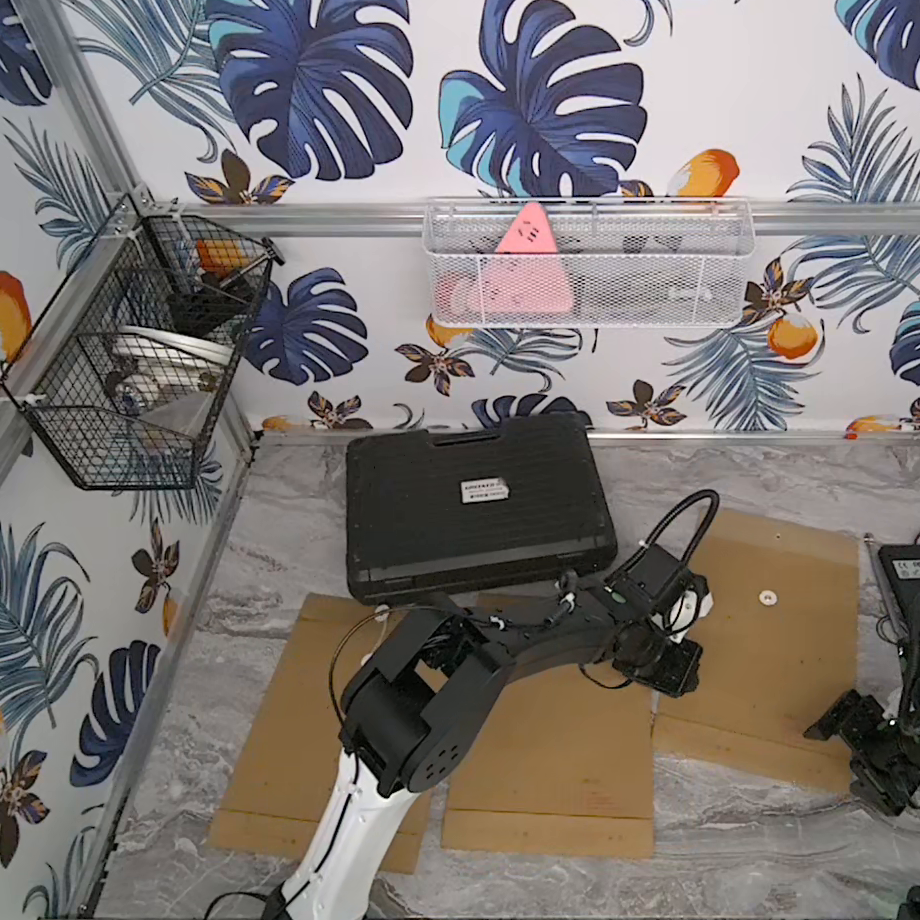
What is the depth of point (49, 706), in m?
0.808
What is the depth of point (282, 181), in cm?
93.4
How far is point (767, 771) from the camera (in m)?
0.900
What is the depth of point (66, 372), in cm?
77.6
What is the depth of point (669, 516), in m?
0.810
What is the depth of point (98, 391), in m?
0.831
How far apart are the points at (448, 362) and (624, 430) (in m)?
0.321
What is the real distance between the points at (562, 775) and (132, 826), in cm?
49.8
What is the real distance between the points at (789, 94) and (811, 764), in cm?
78.1
